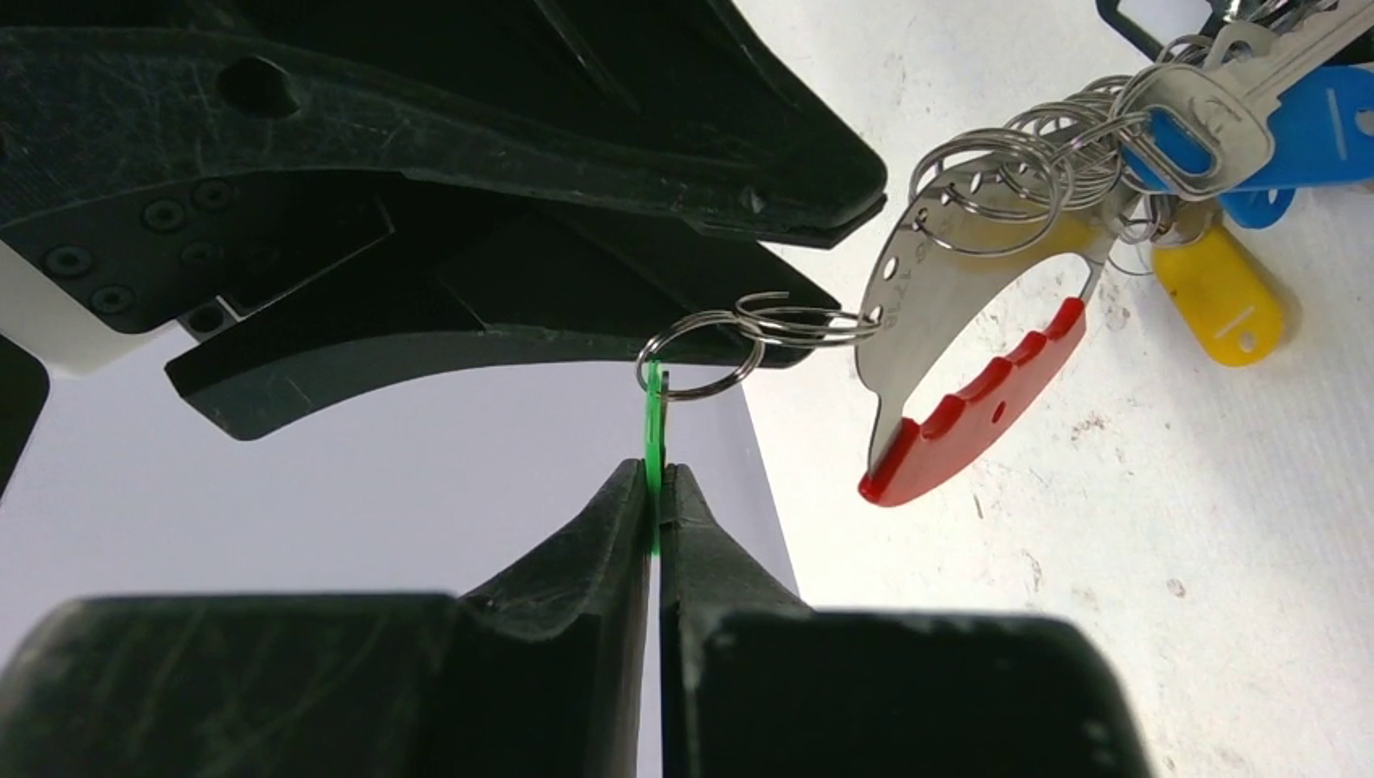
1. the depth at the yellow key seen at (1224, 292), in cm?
18.5 centimeters.
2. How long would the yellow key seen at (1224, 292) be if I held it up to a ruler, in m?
0.036 meters.
